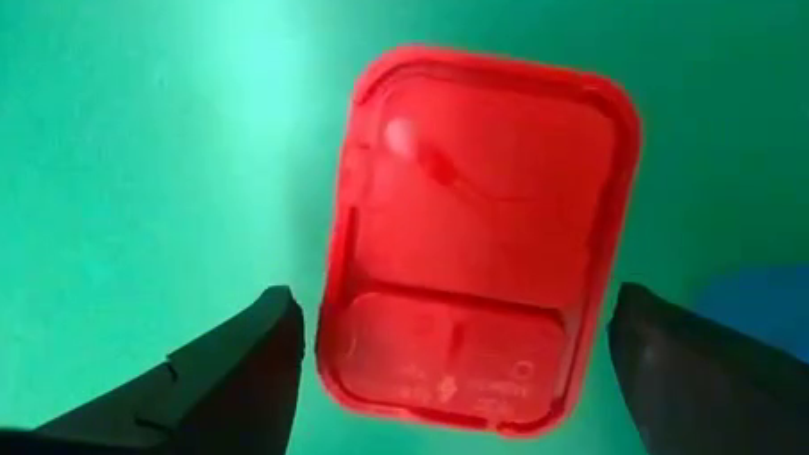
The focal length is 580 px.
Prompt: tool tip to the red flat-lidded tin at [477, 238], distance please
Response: 1.7 cm

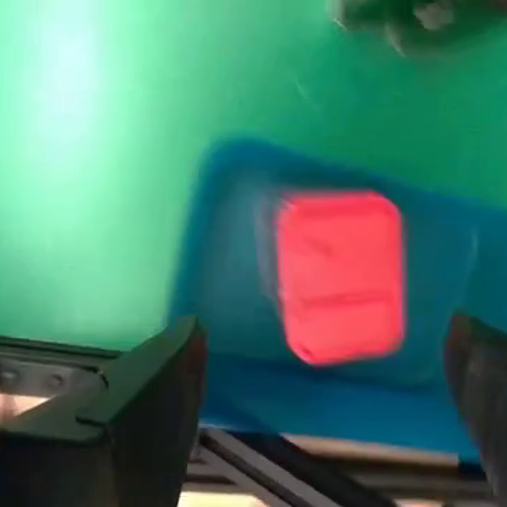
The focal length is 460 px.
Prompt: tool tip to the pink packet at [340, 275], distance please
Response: 7.4 cm

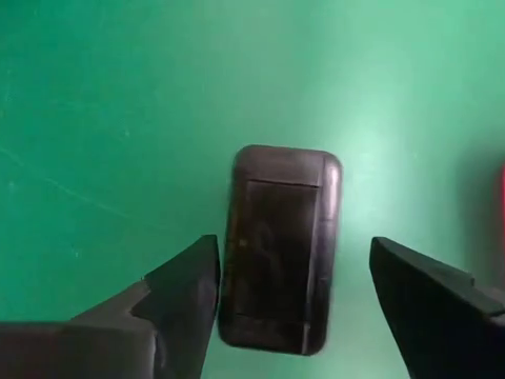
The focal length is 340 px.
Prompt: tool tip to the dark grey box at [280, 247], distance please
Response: 1.7 cm

